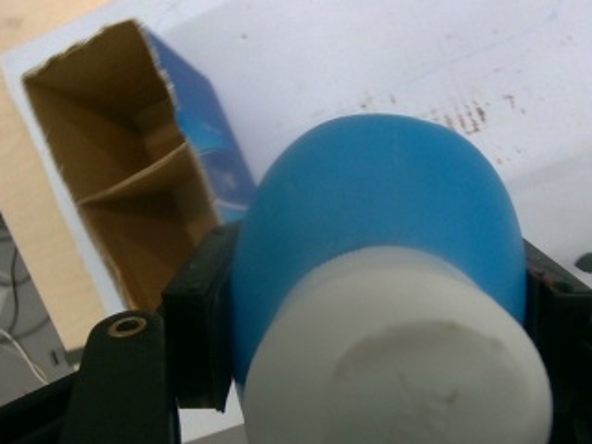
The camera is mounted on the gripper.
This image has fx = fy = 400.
Along the camera's viewing axis, the bottle at x=380, y=230 is 7.0 cm out.
The camera sees the surface at x=574, y=193 at a depth of 41.0 cm.
The segment joining the surface at x=171, y=209 and the surface at x=291, y=126 has a length of 15.6 cm.
Comparing how far the box at x=121, y=195 and the surface at x=280, y=98 are from the camera, the farther is the surface at x=280, y=98.
Measured from the camera, the white cap at x=398, y=369 is 5.0 cm away.
